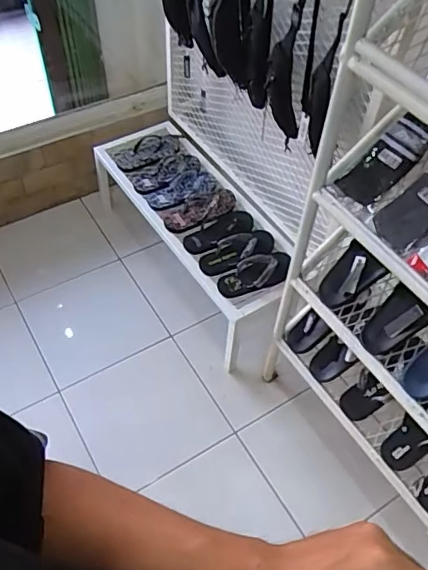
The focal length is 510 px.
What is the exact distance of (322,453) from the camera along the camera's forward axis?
57.75 inches

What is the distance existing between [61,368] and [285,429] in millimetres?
745

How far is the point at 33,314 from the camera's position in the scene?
5.906 feet

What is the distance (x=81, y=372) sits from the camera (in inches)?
65.64

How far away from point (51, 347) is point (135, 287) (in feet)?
1.180

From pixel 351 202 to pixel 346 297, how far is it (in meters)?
0.245

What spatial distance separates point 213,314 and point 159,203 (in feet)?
1.385

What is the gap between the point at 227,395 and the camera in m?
1.638

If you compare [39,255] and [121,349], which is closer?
[121,349]

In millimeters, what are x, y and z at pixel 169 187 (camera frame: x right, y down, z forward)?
(-152, -332, 1757)

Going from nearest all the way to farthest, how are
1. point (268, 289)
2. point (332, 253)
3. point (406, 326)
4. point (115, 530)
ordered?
1. point (115, 530)
2. point (406, 326)
3. point (332, 253)
4. point (268, 289)

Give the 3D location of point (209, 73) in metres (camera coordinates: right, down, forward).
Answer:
(-0.013, -0.655, 1.602)

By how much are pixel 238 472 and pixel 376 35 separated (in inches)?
46.40

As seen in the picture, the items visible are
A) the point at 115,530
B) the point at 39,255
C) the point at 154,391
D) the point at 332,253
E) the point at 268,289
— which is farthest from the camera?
the point at 39,255

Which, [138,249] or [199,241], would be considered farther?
[138,249]

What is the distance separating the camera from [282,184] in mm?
1604

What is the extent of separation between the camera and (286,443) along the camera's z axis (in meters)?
1.521

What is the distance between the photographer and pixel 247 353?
1.658m

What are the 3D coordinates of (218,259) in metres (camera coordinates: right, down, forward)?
(0.013, -0.078, 1.582)

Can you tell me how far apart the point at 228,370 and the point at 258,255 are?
1.300 feet

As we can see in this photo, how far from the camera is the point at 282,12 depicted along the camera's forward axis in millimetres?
1300

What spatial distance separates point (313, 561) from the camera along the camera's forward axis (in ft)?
1.125

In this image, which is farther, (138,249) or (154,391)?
(138,249)
